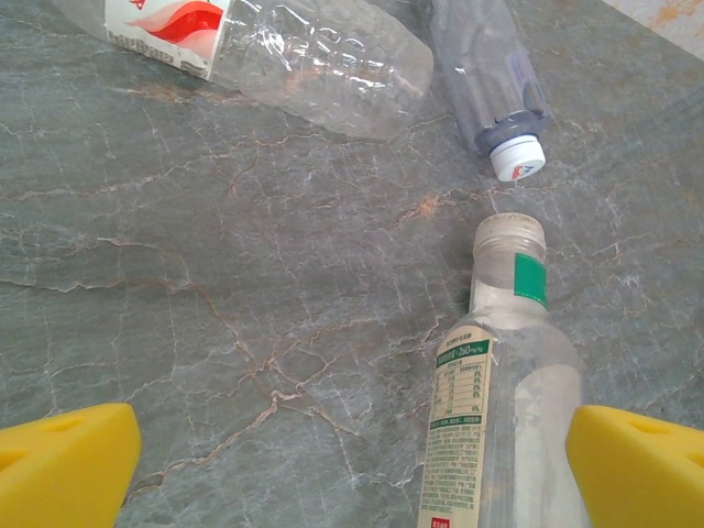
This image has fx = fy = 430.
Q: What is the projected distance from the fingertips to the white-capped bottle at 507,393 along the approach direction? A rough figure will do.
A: About 75 mm
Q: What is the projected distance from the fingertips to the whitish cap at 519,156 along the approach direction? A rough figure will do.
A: About 212 mm
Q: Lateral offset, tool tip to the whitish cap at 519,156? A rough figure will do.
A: Right 107 mm
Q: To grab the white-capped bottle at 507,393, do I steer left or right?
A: Right
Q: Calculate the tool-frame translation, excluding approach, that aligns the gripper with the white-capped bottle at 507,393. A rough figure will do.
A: Right 67 mm; down 59 mm
